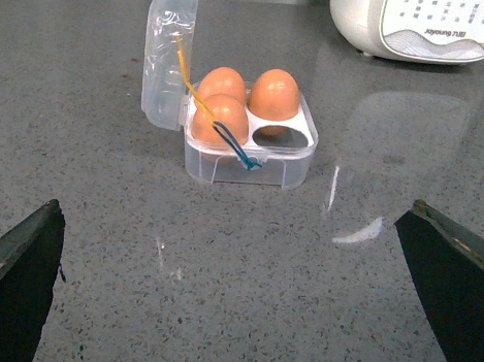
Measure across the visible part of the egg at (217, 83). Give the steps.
Actual size ≈ 3.6 cm
Edges: (201, 81), (245, 87)
Apparent size = √((245 - 201)² + (87 - 81)²) = 44 px
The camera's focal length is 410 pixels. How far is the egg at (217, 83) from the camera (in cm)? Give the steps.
Depth = focal length × actual size / apparent size = 410 × 3.6 / 44 = 33.5 cm
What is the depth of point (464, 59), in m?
0.492
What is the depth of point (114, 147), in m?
0.346
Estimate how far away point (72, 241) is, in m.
0.261
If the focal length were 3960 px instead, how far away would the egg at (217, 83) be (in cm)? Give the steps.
Depth = focal length × actual size / apparent size = 3960 × 3.6 / 44 = 324.0 cm
